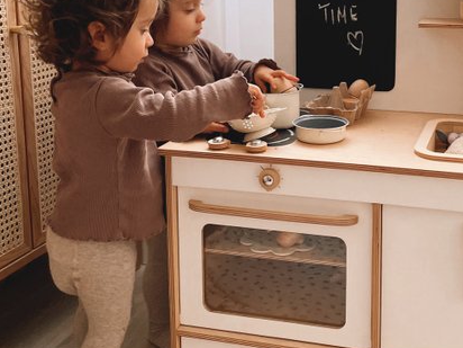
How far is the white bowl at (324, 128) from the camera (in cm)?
153.0
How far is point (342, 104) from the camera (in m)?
1.716
